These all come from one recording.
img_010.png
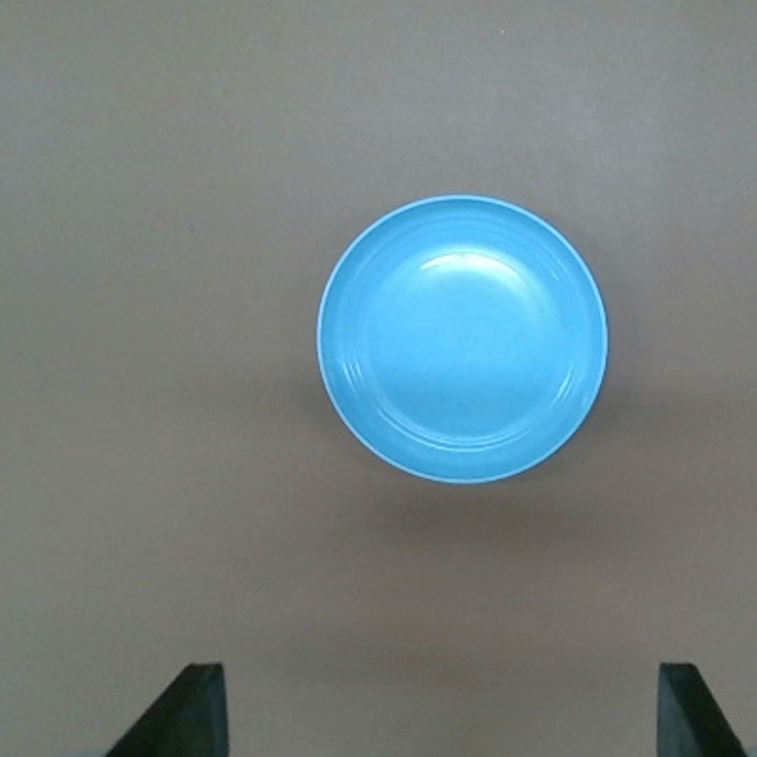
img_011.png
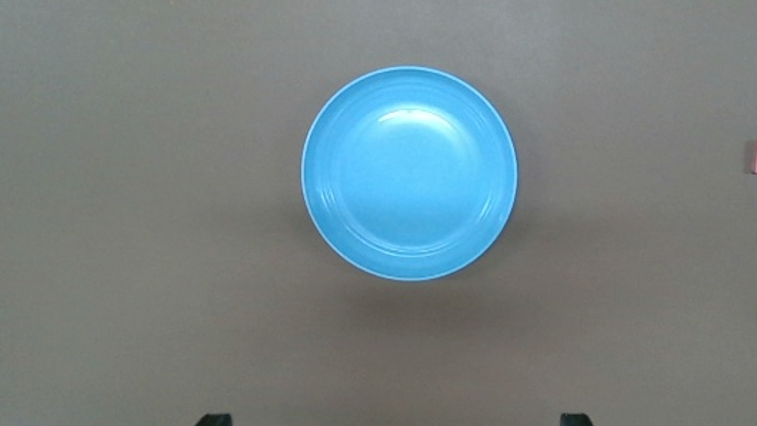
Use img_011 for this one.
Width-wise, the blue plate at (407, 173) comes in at 19.7 centimetres.
